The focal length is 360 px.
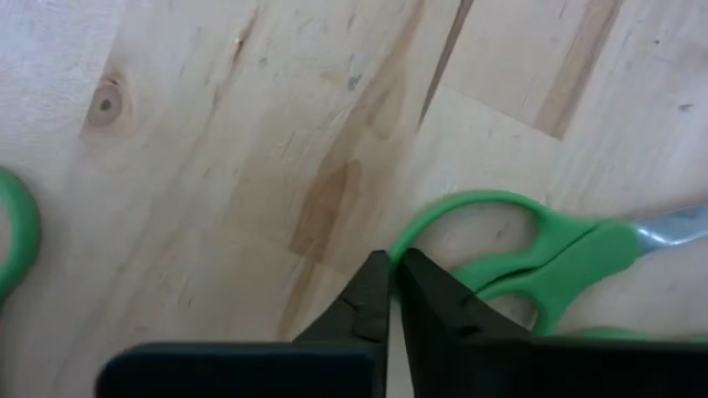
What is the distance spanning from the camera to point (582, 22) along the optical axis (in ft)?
0.353

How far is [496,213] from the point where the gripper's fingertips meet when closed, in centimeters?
3.7

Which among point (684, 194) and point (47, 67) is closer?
point (47, 67)

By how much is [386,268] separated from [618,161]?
8.5cm

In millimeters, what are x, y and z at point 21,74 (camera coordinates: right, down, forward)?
(-89, -34, 95)

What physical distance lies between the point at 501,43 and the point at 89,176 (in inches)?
4.91

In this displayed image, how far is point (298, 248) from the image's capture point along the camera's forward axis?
107mm

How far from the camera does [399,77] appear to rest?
0.342 feet

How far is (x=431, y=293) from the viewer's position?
0.075 m

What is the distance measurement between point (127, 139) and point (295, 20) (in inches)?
2.26

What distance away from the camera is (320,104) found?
103mm

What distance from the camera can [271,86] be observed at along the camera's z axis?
0.331 ft

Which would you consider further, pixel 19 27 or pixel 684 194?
pixel 684 194

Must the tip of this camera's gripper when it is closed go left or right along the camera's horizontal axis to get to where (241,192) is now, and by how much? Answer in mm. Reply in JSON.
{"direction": "left", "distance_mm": 43}

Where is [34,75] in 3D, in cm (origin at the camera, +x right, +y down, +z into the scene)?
(-8.6, -3.4, 9.5)

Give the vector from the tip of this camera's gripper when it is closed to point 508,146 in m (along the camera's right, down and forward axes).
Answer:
(0.036, -0.036, 0.000)

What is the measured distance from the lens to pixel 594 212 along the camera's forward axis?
115 millimetres

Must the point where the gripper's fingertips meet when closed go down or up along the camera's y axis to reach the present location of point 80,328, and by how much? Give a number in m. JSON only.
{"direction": "down", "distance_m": 0.018}

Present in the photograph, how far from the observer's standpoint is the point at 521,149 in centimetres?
11.0

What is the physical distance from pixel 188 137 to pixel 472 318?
87 mm

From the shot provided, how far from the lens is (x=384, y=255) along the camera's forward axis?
0.101 m

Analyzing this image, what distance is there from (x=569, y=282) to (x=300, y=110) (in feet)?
0.324

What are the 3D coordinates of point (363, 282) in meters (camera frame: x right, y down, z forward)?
(0.001, 0.018, 0.082)
